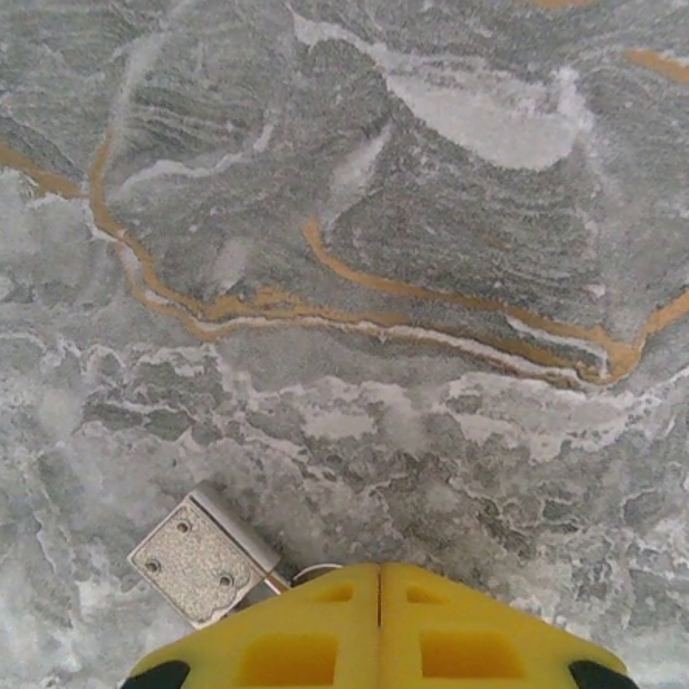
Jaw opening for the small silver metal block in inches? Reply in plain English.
Side to side, the width of the small silver metal block is about 0.7 inches.
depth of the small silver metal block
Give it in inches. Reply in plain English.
From the viewpoint of this photo, the small silver metal block is 3.9 inches away.
